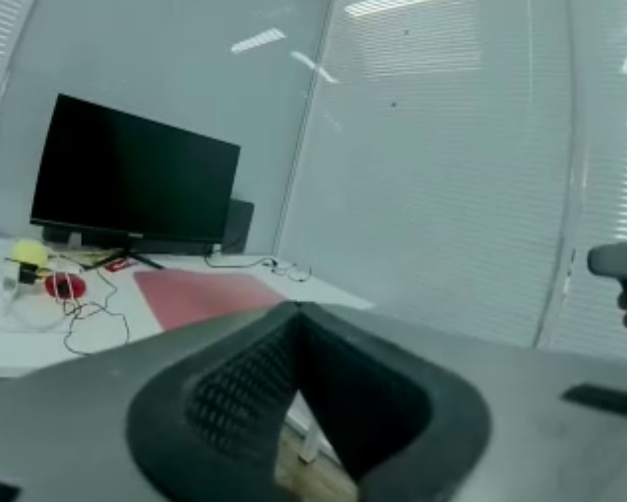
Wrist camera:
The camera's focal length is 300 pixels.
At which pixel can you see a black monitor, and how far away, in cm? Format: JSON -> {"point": [133, 177], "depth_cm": 78}
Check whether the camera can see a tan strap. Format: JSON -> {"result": false}
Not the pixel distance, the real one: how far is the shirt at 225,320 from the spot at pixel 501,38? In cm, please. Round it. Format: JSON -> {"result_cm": null}
